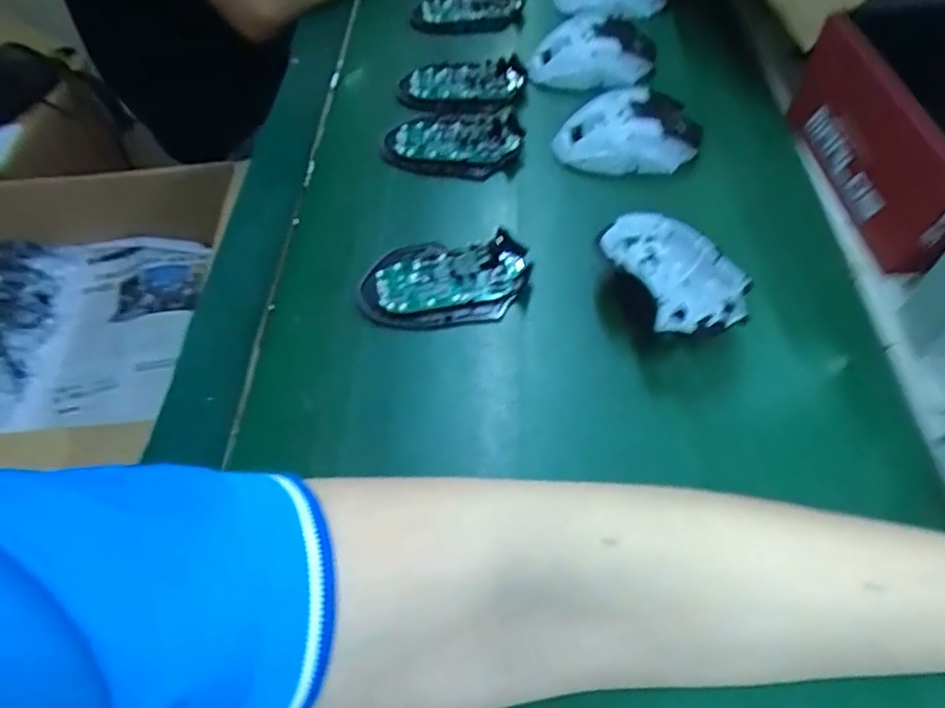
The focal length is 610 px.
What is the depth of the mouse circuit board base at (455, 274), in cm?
41.7
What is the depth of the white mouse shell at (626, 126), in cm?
48.7
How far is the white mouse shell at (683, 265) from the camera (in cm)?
39.5
